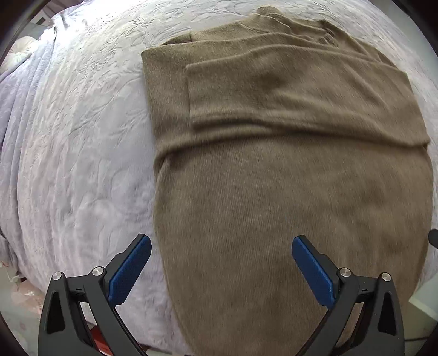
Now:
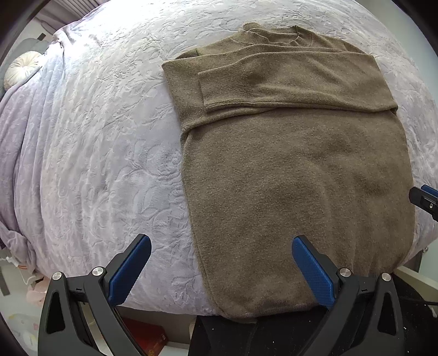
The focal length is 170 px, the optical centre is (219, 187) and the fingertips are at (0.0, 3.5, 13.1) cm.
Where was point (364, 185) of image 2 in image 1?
[388, 245]
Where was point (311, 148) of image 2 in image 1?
[340, 201]
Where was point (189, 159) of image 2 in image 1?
[163, 200]
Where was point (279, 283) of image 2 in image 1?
[271, 347]
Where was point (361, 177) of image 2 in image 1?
[387, 236]
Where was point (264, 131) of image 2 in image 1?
[279, 167]
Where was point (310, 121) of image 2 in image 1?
[343, 157]
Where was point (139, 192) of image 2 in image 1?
[104, 229]
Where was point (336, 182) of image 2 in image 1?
[360, 245]
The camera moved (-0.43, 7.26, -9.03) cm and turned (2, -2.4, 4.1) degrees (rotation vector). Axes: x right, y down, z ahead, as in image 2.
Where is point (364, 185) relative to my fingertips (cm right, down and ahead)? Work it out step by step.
In image 1: (388, 245)
Lens distortion: too large to triangulate
Depth by eye ≈ 20.2 cm
Right of the camera ≈ 23.8 cm
Down from the camera ≈ -0.4 cm
From the fingertips = (right, down, depth) − fingertips = (23.8, -0.4, 20.2) − (0.0, 3.5, 13.1) = (23.8, -3.9, 7.1) cm
Between the fingers? no
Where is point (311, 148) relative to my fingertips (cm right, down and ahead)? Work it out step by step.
In image 1: (340, 201)
Lens distortion: too large to triangulate
Depth by eye ≈ 24.3 cm
Right of the camera ≈ 15.0 cm
Down from the camera ≈ -6.4 cm
From the fingertips = (right, down, depth) − fingertips = (15.0, -6.4, 24.3) − (0.0, 3.5, 13.1) = (15.0, -9.9, 11.2) cm
Between the fingers? no
